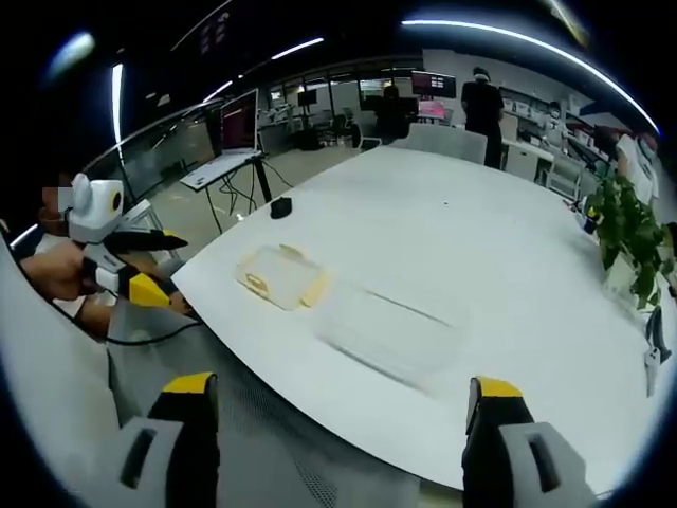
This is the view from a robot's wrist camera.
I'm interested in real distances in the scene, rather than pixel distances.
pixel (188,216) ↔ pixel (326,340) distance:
3037 millimeters.
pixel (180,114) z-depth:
3333 millimeters.
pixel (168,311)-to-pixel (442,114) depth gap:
1974 millimeters.
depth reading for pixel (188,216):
2438 millimeters.
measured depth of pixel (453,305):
318 millimeters.
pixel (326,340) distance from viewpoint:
303 millimeters.
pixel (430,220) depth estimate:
504 millimeters.
